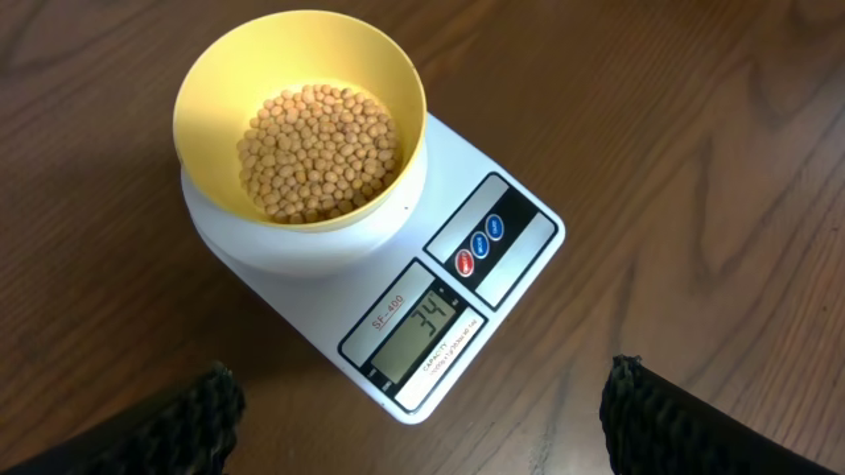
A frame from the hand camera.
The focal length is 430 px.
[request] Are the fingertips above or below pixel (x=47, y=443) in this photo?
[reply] above
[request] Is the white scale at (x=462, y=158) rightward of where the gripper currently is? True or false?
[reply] true
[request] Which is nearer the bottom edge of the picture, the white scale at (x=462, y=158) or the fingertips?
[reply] the fingertips
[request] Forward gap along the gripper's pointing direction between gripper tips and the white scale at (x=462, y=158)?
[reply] 19.1 cm
